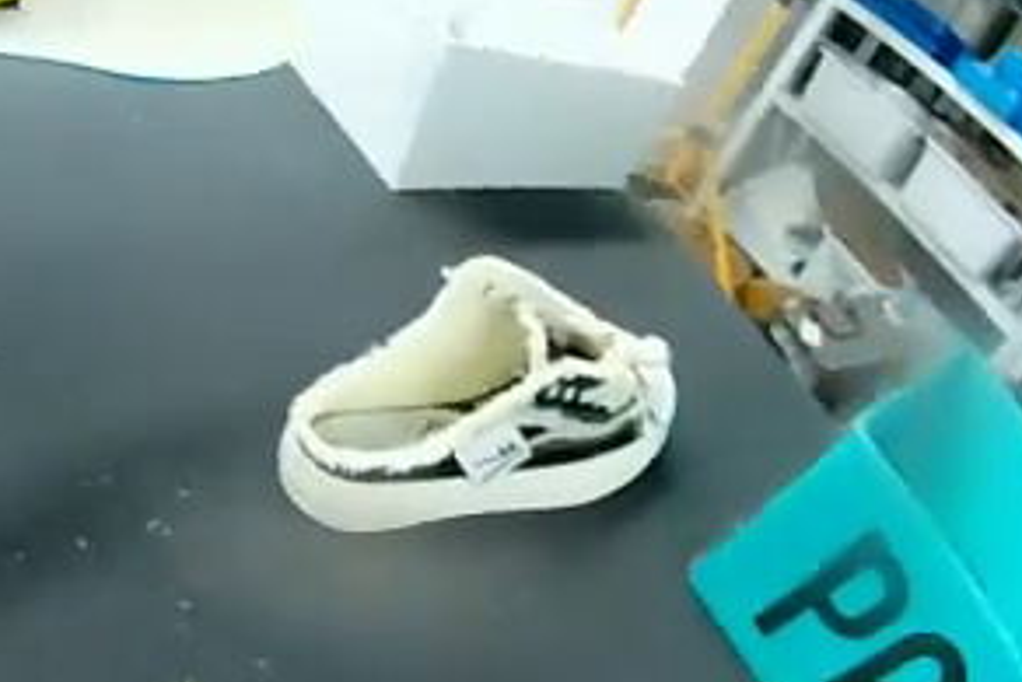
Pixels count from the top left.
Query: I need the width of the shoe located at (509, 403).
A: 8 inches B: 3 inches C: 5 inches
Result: C
